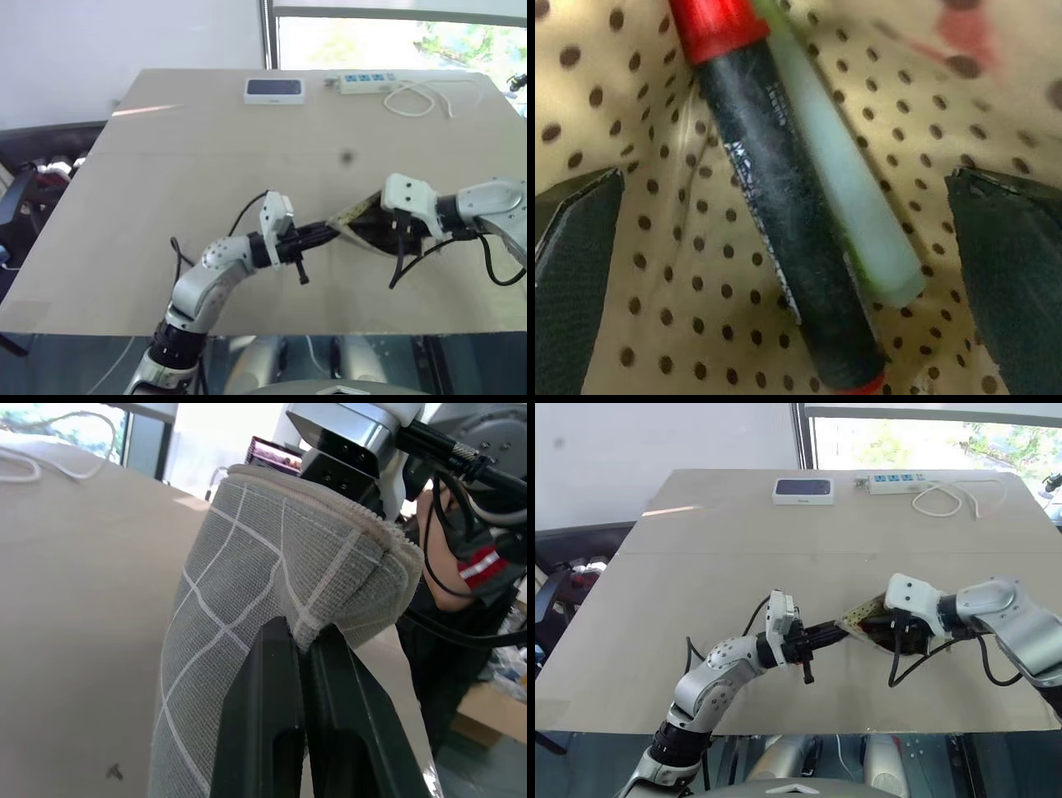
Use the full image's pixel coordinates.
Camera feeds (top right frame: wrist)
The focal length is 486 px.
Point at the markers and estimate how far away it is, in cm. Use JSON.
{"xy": [759, 165], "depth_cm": 11.1}
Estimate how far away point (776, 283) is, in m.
0.13
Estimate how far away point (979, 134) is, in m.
0.10
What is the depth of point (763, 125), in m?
0.11
